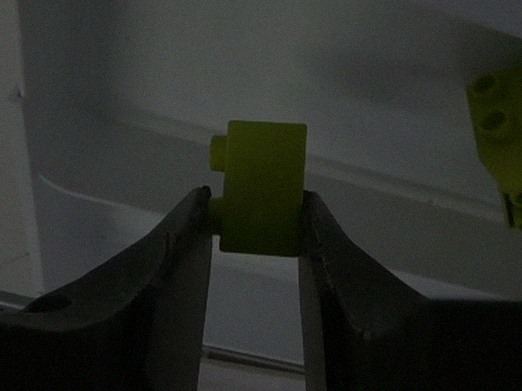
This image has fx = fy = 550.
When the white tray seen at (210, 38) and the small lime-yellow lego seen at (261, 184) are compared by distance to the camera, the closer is the small lime-yellow lego.
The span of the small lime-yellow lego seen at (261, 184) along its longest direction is 3.3 cm.
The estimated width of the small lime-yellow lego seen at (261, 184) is 2.0 cm.
